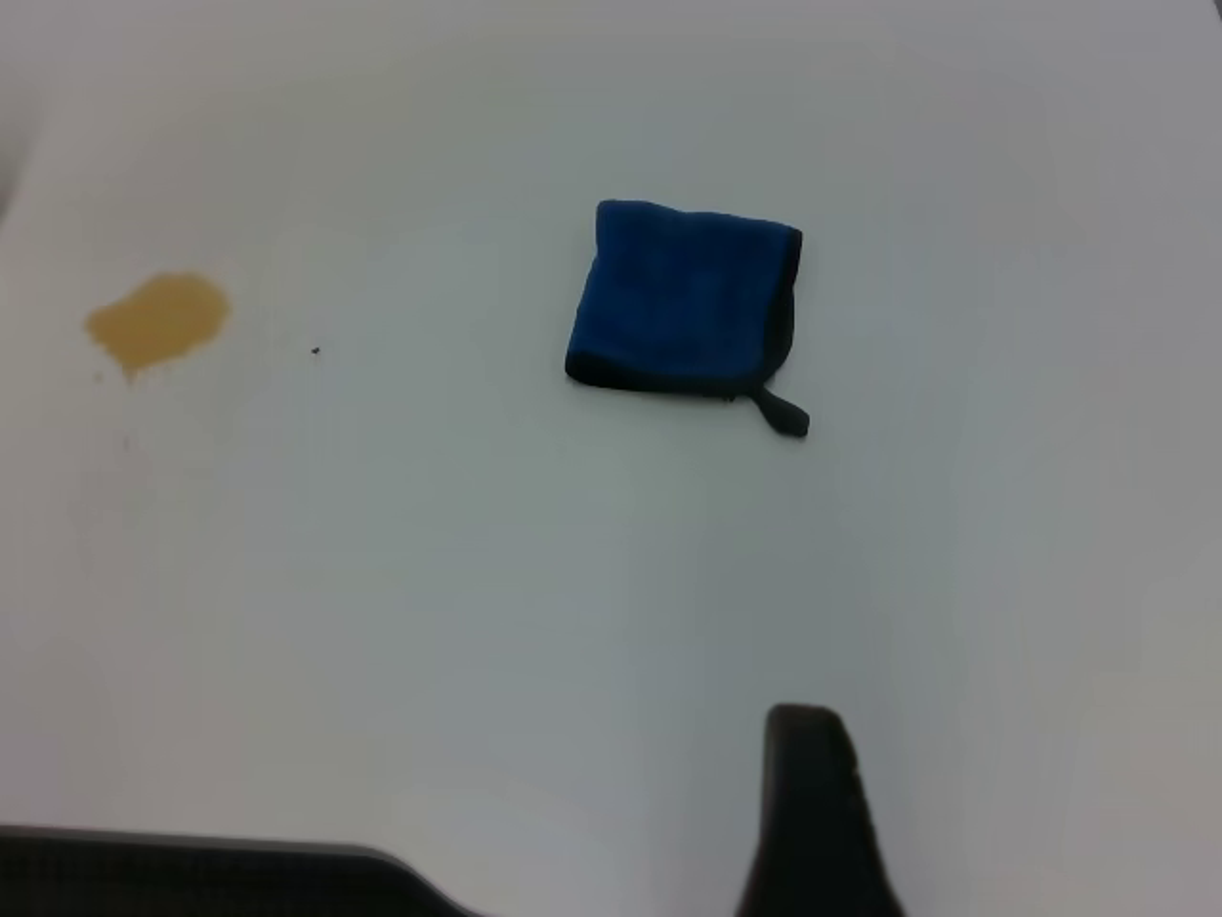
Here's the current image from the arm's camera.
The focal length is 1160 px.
To put the tea stain where the blue rag is, should it go right or left in the photo?

Right

Does the tea stain come in narrower than 4 cm? Yes or no?

No

